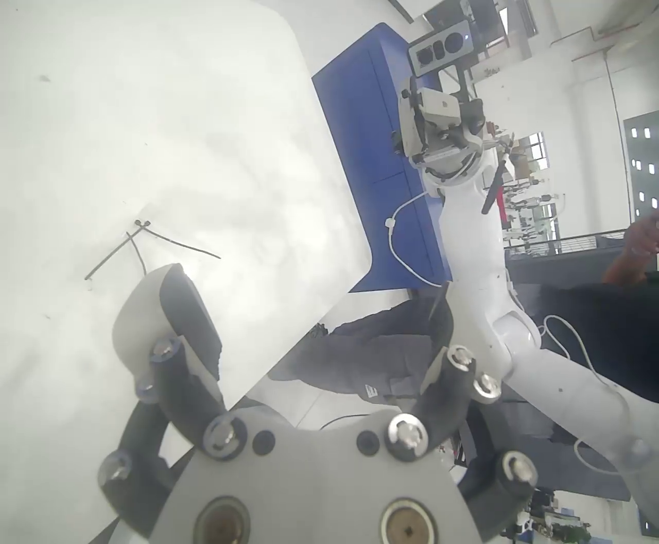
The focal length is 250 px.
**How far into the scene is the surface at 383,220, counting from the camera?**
approx. 66.1 cm

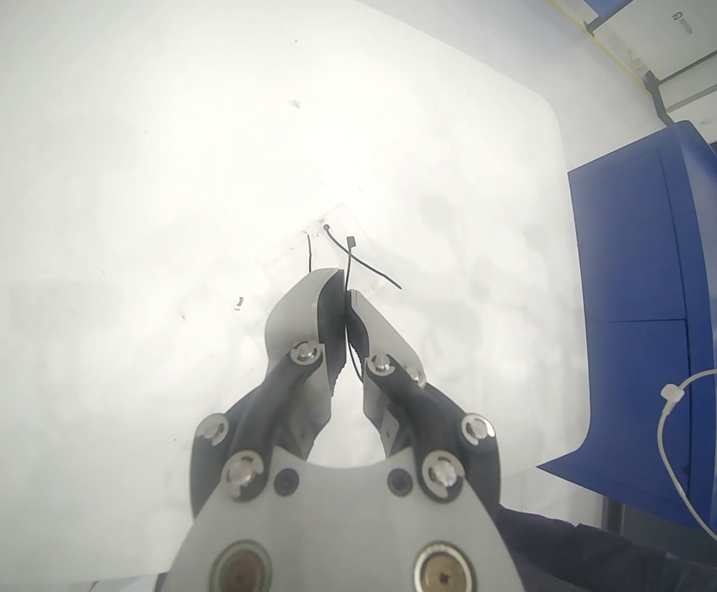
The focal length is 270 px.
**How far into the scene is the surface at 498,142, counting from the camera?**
approx. 38.8 cm

